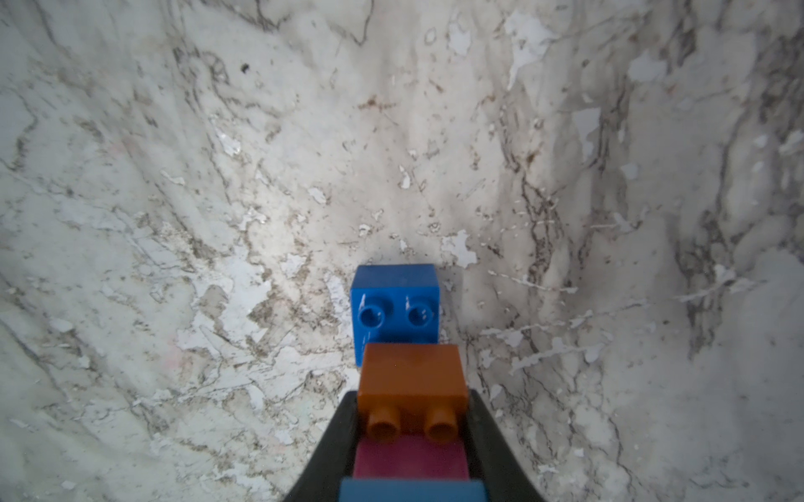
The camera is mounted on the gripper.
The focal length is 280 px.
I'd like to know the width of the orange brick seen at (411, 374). 2.9 cm
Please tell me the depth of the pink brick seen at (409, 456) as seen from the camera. 7.2 cm
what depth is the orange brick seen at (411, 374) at 8.1 cm
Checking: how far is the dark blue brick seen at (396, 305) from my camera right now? 9.7 cm
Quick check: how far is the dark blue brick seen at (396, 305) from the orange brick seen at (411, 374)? 2.3 cm
